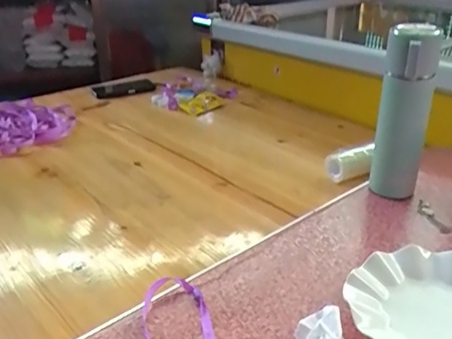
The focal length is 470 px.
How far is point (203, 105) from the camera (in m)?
1.053
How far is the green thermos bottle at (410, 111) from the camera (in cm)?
66.3
